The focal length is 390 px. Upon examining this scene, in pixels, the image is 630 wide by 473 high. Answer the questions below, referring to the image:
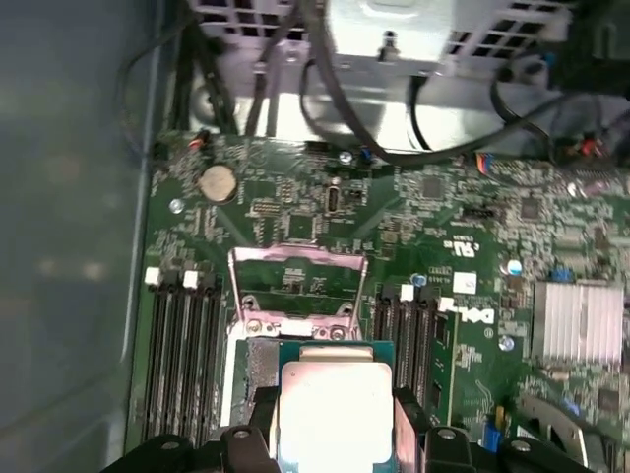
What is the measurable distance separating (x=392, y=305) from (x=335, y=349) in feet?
0.24

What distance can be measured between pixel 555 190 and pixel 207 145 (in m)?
0.20

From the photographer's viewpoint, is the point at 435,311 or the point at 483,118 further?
the point at 483,118

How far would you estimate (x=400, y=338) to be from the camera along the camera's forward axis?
21.8cm

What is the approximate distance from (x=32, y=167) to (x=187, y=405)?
0.484 ft

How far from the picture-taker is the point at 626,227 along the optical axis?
22.6cm

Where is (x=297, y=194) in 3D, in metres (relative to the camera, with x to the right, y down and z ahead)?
(-0.009, -0.026, 0.226)

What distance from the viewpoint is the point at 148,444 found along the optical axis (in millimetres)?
100

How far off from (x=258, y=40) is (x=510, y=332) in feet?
0.75

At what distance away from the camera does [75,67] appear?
0.15 m

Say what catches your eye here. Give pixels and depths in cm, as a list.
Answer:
- cpu (335,409): 14.3 cm

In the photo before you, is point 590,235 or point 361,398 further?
point 590,235

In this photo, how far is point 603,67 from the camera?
160 millimetres

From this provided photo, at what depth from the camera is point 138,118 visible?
8.15 inches

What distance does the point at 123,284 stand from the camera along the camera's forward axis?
206 mm

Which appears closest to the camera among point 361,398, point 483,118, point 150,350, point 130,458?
point 130,458

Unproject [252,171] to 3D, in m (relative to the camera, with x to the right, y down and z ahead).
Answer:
(-0.035, -0.040, 0.226)

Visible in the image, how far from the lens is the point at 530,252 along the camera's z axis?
225mm
